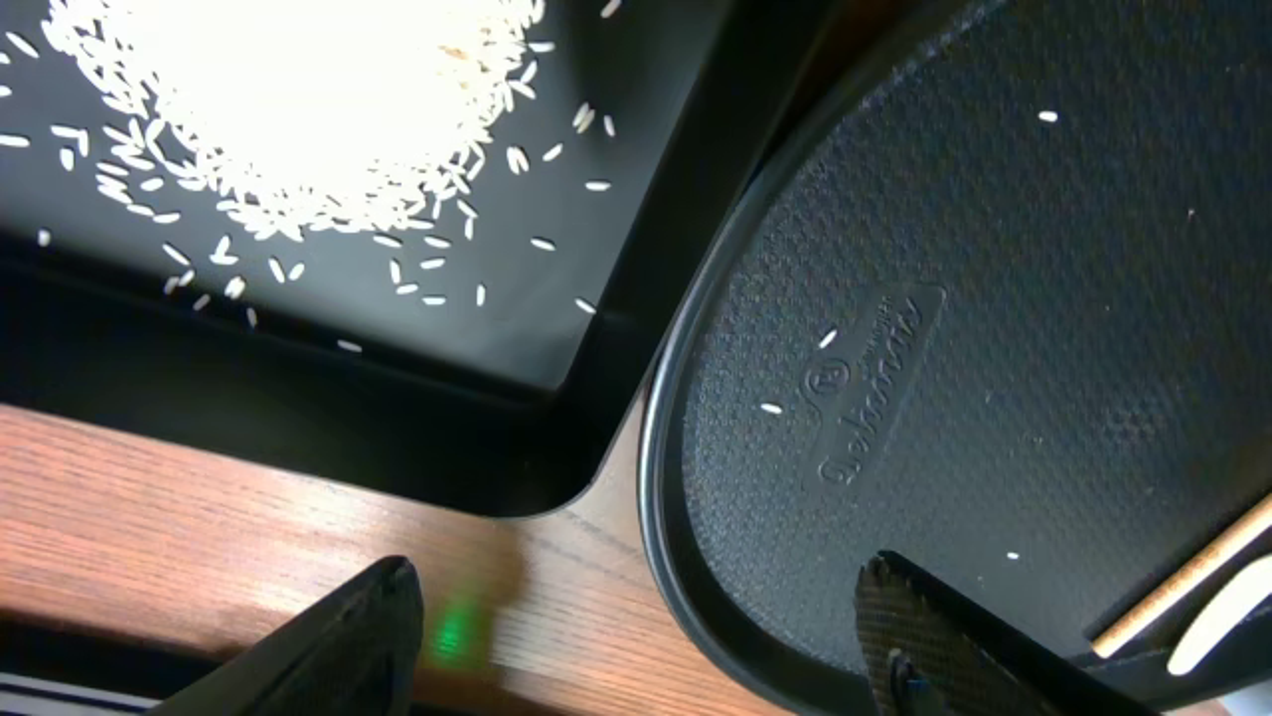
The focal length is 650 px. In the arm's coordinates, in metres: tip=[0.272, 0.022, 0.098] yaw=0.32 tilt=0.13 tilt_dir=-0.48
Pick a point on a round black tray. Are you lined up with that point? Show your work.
Round black tray: at (1054, 245)
Going straight down, the gripper lands at: (605, 284)
Gap right in the picture ≈ 0.133 m
Gap up in the picture ≈ 0.010 m
Picture right, in the arm's axes = (cos(yaw), sin(yaw)) = (cos(0.32), sin(0.32)) = (0.949, 0.315)
Picture up, in the arm's axes = (-sin(yaw), cos(yaw)) = (-0.315, 0.949)
Move = gap right × picture right + gap up × picture up = 0.133 × (0.949, 0.315) + 0.010 × (-0.315, 0.949) = (0.123, 0.051) m
Goal = tip + move = (0.272, 0.022) + (0.123, 0.051) = (0.395, 0.073) m
Distance to move = √(0.123² + 0.051²) = 0.133 m
Lined up (within 0.02 m)? 0.133 ≥ 0.02, so no
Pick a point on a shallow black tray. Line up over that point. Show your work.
Shallow black tray: at (462, 418)
Going straight down, the gripper lands at: (605, 284)
Gap right in the picture ≈ -0.046 m
Gap up in the picture ≈ -0.043 m
Picture right, in the arm's axes = (cos(yaw), sin(yaw)) = (cos(0.32), sin(0.32)) = (0.949, 0.315)
Picture up, in the arm's axes = (-sin(yaw), cos(yaw)) = (-0.315, 0.949)
Move = gap right × picture right + gap up × picture up = -0.046 × (0.949, 0.315) + (-0.043) × (-0.315, 0.949) = (-0.030, -0.055) m
Goal = tip + move = (0.272, 0.022) + (-0.030, -0.055) = (0.242, -0.033) m
Distance to move = √((-0.030)² + (-0.055)²) = 0.063 m
Lined up to begin with (within 0.02 m)? 0.063 ≥ 0.02, so no
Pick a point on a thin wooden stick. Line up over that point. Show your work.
Thin wooden stick: at (1115, 639)
Going straight down, the gripper lands at: (605, 284)
Gap right in the picture ≈ 0.237 m
Gap up in the picture ≈ -0.190 m
Picture right, in the arm's axes = (cos(yaw), sin(yaw)) = (cos(0.32), sin(0.32)) = (0.949, 0.315)
Picture up, in the arm's axes = (-sin(yaw), cos(yaw)) = (-0.315, 0.949)
Move = gap right × picture right + gap up × picture up = 0.237 × (0.949, 0.315) + (-0.190) × (-0.315, 0.949) = (0.285, -0.106) m
Goal = tip + move = (0.272, 0.022) + (0.285, -0.106) = (0.557, -0.084) m
Distance to move = √(0.285² + (-0.106)²) = 0.304 m
Lined up to begin with (within 0.02 m)? 0.304 ≥ 0.02, so no
